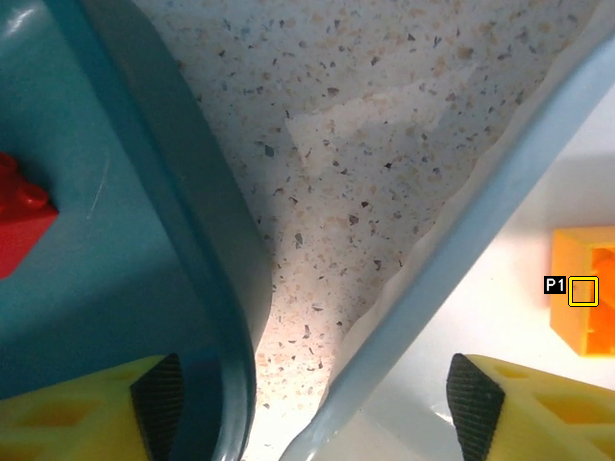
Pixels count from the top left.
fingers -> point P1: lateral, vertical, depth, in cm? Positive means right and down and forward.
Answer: 7.2, -1.4, 1.5
